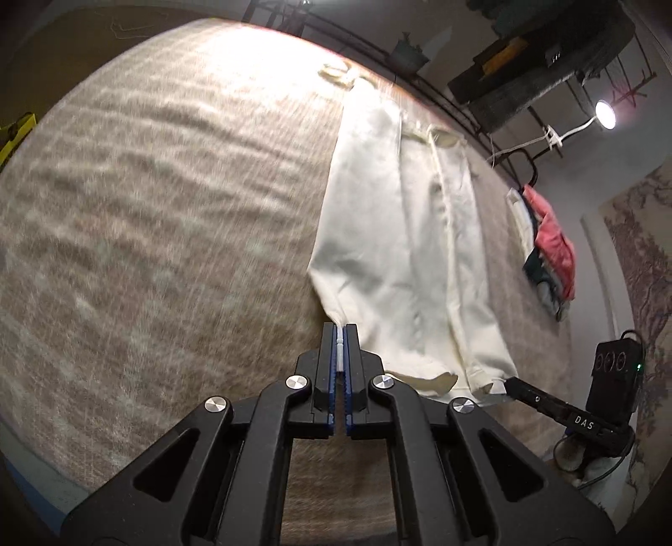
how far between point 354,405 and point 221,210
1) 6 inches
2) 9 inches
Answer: 1)
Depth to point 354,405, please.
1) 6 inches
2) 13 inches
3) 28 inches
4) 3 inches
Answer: 4)
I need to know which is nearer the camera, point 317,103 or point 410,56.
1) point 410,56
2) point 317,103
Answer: 2)
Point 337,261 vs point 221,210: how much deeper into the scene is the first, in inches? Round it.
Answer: 1 inch
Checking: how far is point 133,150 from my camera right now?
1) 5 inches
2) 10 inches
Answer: 1)
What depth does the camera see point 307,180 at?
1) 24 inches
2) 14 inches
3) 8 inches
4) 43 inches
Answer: 3)
